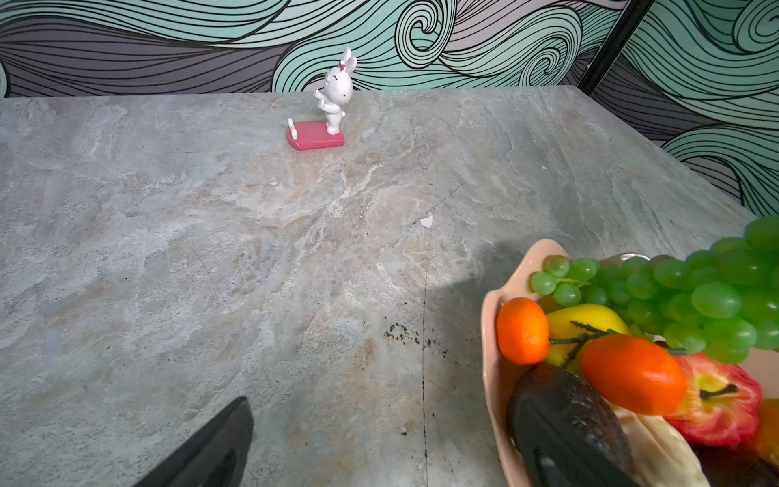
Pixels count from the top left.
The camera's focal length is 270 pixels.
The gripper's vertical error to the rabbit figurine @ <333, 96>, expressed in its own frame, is 95 mm up.
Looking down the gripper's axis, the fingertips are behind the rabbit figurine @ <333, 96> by 330 mm.
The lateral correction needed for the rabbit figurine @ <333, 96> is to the left.
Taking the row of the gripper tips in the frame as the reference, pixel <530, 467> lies below it.
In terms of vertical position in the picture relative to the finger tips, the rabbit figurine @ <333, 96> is further up.
